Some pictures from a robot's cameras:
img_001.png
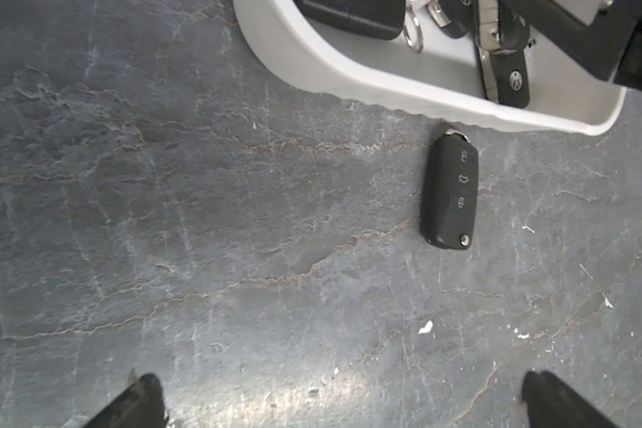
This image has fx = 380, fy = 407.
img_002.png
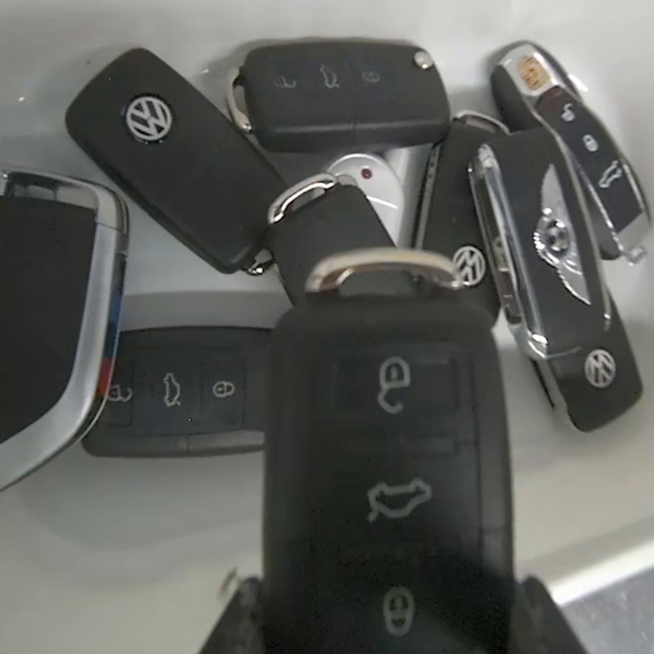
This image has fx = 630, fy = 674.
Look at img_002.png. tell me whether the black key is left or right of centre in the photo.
left
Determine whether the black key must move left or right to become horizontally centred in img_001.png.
left
